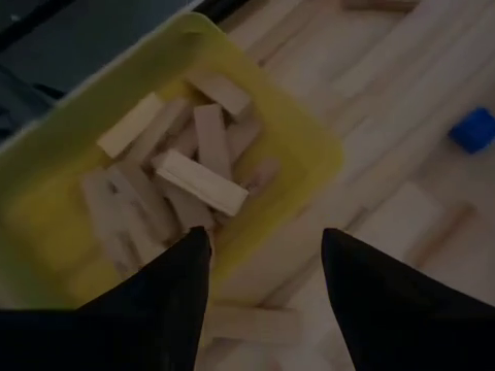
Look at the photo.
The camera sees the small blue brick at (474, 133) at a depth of 31 centimetres.
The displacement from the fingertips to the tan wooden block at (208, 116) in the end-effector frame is 4 centimetres to the left, 1 centimetre up and 20 centimetres forward.
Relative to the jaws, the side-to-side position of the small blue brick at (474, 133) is 21 centimetres to the right.
